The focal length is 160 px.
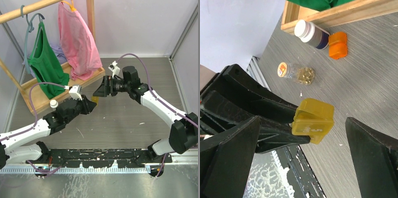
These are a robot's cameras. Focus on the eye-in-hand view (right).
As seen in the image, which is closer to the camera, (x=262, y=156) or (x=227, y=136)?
(x=227, y=136)

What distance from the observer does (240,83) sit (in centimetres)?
19.6

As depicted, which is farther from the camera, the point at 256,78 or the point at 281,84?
the point at 256,78

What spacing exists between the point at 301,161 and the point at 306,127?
0.306 meters

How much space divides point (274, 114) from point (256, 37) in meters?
0.591

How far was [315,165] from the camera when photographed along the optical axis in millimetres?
412

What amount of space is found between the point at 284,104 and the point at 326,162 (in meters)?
0.249

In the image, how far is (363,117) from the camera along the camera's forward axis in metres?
0.330

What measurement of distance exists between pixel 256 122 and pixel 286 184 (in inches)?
16.15

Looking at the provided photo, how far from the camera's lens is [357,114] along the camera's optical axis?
0.341m

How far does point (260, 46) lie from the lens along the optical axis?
75.1 centimetres

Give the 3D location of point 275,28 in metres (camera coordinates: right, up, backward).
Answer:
(-0.091, 0.277, -0.642)

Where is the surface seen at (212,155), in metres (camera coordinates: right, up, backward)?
(-0.041, -0.027, -0.077)

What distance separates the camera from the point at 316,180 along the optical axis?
0.403 metres

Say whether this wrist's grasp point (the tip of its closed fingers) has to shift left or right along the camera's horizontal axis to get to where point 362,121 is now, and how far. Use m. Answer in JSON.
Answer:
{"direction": "right", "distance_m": 0.129}

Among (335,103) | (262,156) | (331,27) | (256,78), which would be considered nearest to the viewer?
(335,103)

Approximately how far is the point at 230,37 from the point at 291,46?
288 mm

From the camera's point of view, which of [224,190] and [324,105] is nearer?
[224,190]

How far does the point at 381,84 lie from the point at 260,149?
0.824 ft

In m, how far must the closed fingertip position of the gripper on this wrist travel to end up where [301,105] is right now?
0.024

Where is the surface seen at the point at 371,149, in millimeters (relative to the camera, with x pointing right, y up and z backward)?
(42, -29, -90)

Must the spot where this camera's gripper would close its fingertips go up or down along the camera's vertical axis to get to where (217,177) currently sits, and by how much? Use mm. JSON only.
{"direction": "down", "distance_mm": 20}

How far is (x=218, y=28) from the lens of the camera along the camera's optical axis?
24.66 inches

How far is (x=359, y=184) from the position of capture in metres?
0.111

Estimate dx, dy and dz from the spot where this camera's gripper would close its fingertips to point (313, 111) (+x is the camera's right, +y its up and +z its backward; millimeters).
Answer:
(12, 6, -17)

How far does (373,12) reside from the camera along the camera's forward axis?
1.058ft

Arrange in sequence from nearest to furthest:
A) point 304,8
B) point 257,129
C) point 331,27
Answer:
point 257,129 → point 331,27 → point 304,8
